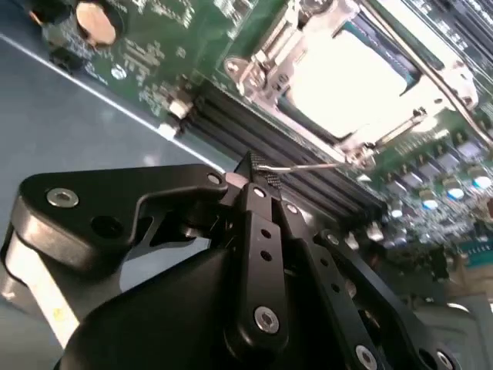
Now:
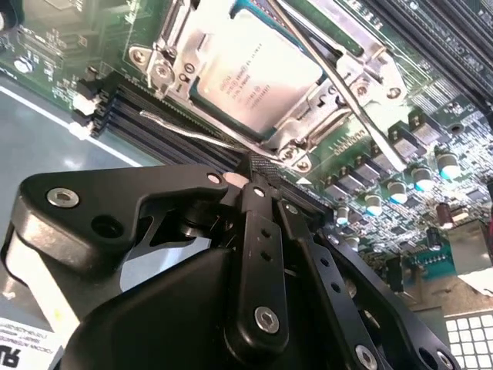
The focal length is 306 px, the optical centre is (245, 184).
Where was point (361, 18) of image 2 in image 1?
[448, 39]
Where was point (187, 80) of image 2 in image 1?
[279, 89]
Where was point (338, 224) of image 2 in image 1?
[391, 217]
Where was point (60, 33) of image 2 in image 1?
[161, 45]
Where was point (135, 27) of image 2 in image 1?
[235, 42]
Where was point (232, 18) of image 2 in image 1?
[333, 37]
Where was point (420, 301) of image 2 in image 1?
[464, 286]
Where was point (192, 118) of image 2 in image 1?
[272, 122]
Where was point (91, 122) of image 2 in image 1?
[177, 124]
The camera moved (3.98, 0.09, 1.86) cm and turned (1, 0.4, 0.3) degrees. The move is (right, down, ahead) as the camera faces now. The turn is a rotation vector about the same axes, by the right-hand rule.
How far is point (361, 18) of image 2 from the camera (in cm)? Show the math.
Same point in image 1: (448, 39)
Lens distortion: small
Corrected for the turn = (448, 39) rotated by (-1, -0.4, -0.3) degrees = (443, 45)
Disparity in x = 443 - 361 = 82 px
Pixels from centre = 443 - 245 = 198 px
Depth = (focal length · move right - pixels from centre · move ahead) / disparity = (306 · 3.98 - 198 · 1.86) / 82 = (1217.88 - 368.28) / 82 = 849.6 / 82 = 10.4 cm
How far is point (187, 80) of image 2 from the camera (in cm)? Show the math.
Same point in image 1: (279, 89)
Lens distortion: small
Corrected for the turn = (279, 89) rotated by (-1, -0.4, -0.3) degrees = (276, 95)
Disparity in x = 276 - 187 = 89 px
Pixels from centre = 276 - 245 = 31 px
Depth = (focal length · move right - pixels from centre · move ahead) / disparity = (306 · 3.98 - 31 · 1.86) / 89 = (1217.88 - 57.66) / 89 = 1160.22 / 89 = 13.0 cm
